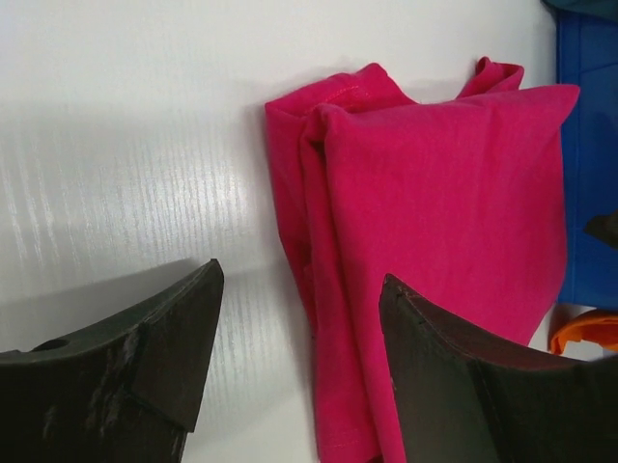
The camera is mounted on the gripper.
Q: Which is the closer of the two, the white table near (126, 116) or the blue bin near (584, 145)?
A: the white table
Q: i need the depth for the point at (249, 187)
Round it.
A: approximately 6 in
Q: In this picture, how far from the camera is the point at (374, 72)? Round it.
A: approximately 7 in
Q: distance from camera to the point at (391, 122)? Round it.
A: approximately 7 in
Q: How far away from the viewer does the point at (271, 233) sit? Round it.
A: approximately 7 in
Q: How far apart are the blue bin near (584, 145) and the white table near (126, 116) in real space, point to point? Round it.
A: approximately 17 in
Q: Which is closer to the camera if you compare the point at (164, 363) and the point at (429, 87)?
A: the point at (164, 363)
